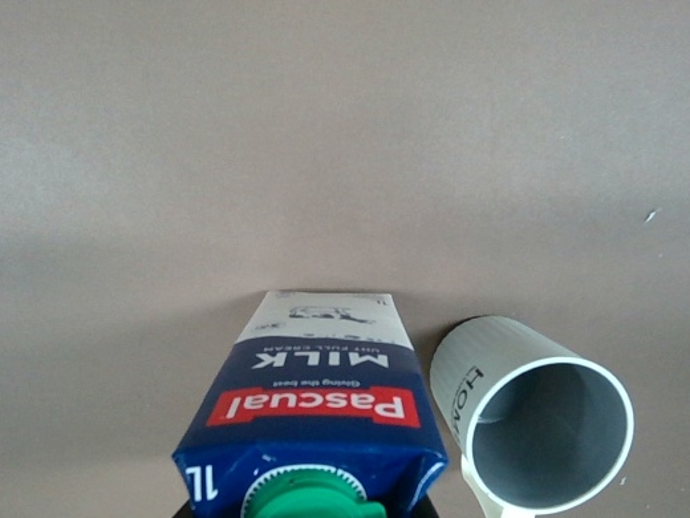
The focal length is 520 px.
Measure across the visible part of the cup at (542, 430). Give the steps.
Real span ~ 11.5 cm
Edge pixels: (484, 317), (579, 502)
Span in the image = sqrt((579 - 484)**2 + (502 - 317)**2) = 208 px
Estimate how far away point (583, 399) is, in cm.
28.5
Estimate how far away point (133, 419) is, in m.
0.33
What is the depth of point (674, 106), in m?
0.30
